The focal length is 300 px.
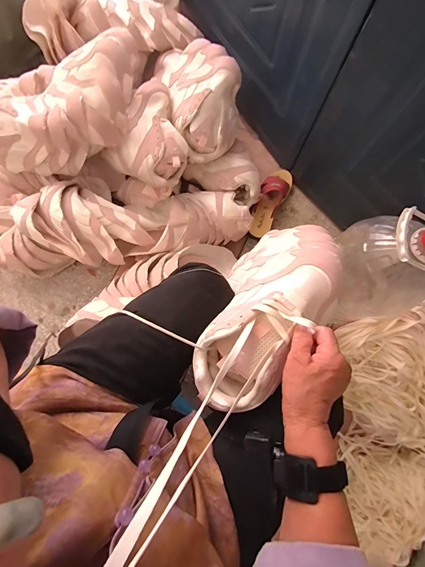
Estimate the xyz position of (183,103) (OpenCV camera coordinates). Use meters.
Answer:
(-0.065, -0.411, 0.675)

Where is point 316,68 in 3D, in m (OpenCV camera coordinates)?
(0.210, -0.435, 0.597)

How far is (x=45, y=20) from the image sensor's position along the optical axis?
702 millimetres

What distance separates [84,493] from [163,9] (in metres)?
0.984

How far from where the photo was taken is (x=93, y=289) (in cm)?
84.5

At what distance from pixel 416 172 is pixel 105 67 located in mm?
645

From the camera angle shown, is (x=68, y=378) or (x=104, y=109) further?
(x=104, y=109)

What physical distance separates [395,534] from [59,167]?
3.720 ft

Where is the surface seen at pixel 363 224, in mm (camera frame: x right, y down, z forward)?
(301, -119, 591)

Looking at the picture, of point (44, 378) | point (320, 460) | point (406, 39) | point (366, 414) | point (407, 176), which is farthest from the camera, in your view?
point (366, 414)

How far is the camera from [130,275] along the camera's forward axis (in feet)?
2.419

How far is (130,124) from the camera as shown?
0.663 metres

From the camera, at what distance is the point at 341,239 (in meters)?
0.642

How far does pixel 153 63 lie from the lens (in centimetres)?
77.5

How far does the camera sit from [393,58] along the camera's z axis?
46.6 cm

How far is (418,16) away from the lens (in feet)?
1.344

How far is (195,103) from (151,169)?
175 mm

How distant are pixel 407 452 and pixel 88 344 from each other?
839mm

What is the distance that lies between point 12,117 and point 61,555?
0.759 metres

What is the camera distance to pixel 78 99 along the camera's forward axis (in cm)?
57.8

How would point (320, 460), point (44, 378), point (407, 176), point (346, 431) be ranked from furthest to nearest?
1. point (346, 431)
2. point (407, 176)
3. point (44, 378)
4. point (320, 460)

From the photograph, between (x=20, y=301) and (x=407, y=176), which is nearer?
(x=407, y=176)

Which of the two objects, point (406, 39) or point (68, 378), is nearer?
point (68, 378)
